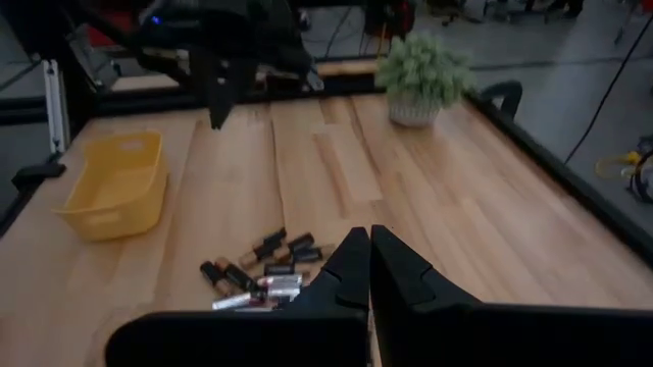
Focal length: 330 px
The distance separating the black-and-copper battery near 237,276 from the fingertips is 26.4cm.
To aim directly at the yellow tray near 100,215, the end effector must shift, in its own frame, down.
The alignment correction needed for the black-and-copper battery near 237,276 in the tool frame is 10.6cm to the left and 15.1cm down.
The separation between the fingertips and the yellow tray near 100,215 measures 35.5cm.
